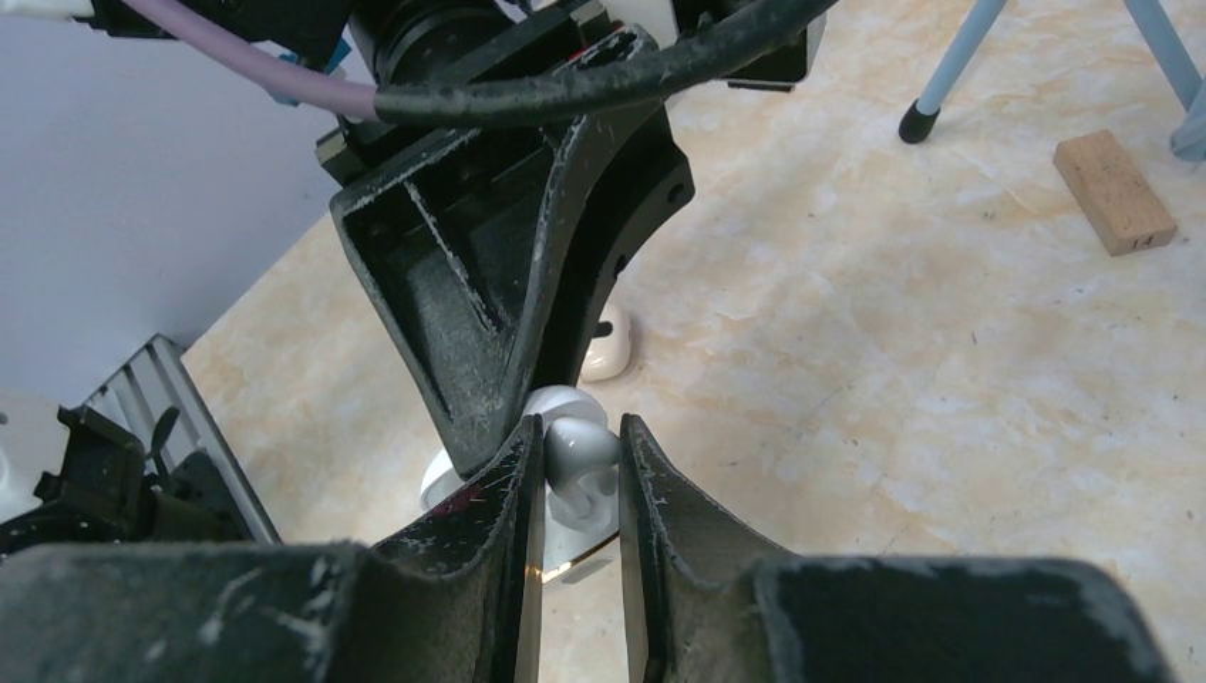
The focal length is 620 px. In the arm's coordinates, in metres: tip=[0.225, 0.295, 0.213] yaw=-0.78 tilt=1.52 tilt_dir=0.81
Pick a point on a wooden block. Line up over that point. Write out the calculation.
Wooden block: pixel (1115, 191)
Spot straight below the gripper: (587, 430)
Gap right in the picture ≈ 0.228 m
Gap up in the picture ≈ 0.183 m
Picture right, in the arm's axes = (cos(yaw), sin(yaw)) = (cos(-0.78), sin(-0.78)) = (0.711, -0.703)
Picture up, in the arm's axes = (-sin(yaw), cos(yaw)) = (0.703, 0.711)
Move = gap right × picture right + gap up × picture up = 0.228 × (0.711, -0.703) + 0.183 × (0.703, 0.711) = (0.291, -0.030) m
Goal = tip + move = (0.225, 0.295) + (0.291, -0.030) = (0.516, 0.265) m
Length of the move = √(0.291² + (-0.030)²) = 0.293 m
Lined up already (within 0.02 m)? 0.293 ≥ 0.02, so no
